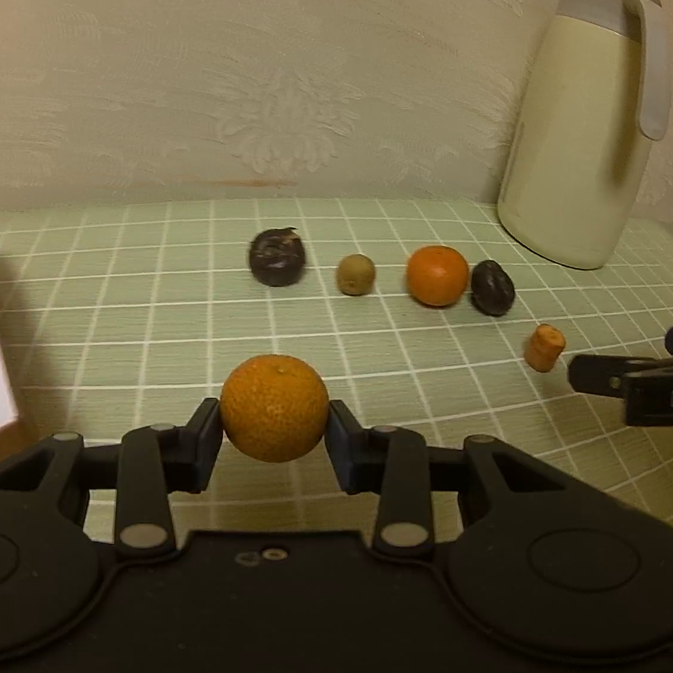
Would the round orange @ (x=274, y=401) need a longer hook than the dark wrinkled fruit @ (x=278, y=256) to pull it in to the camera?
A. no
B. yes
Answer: A. no
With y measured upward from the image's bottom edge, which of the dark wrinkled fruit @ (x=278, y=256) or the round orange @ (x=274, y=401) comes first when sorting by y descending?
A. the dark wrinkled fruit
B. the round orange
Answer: A. the dark wrinkled fruit
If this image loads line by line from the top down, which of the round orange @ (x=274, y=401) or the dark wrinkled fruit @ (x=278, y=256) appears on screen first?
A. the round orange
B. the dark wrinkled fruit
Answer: B. the dark wrinkled fruit
